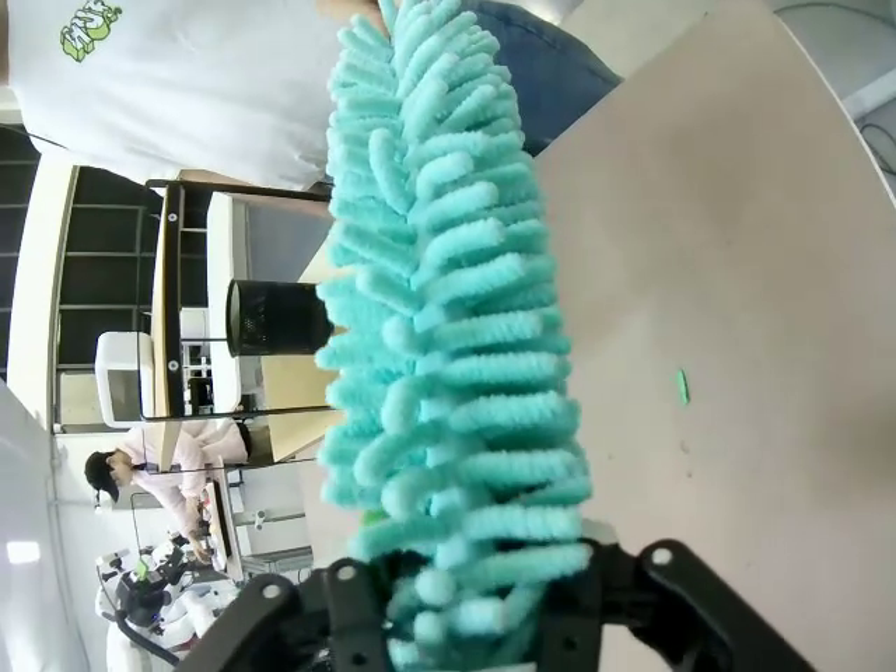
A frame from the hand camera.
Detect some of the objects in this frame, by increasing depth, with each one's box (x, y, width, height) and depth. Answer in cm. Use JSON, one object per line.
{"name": "wooden desk", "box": [538, 1, 358, 671], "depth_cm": 33.3}
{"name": "black mesh trash bin", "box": [225, 280, 108, 77], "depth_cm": 45.5}
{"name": "wooden desk", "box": [262, 248, 80, 213], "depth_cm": 63.1}
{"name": "wooden desk", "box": [297, 442, 64, 125], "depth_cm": 99.5}

